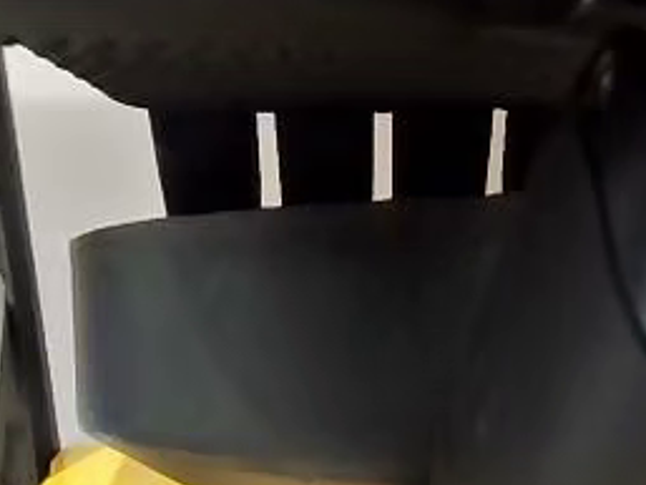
(1) For this image, determine the depth of pixel 561,109.
Solution: The camera is 77 mm from pixel 561,109.
(2) Estimate how far from the lens pixel 390,245 is.
Solution: It's about 96 mm away.
(3) Which one is closer to the lens, pixel 292,136 or pixel 561,380, in this image?
Solution: Pixel 561,380 is closer.
